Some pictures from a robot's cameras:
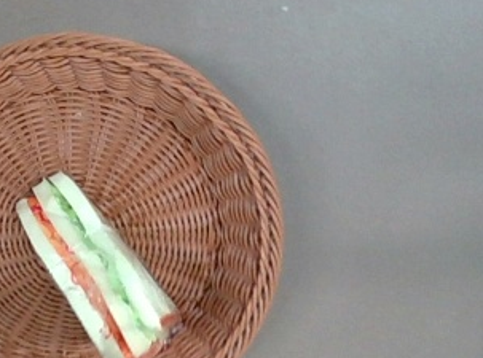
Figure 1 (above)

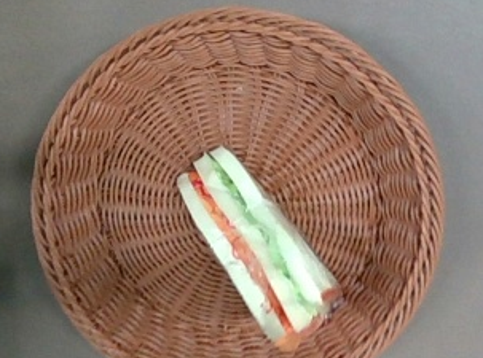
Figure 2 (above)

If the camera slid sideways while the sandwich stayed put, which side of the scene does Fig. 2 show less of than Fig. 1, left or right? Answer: Right.
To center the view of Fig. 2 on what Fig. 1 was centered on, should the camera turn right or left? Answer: Right.
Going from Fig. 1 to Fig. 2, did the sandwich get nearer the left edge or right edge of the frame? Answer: Right edge.
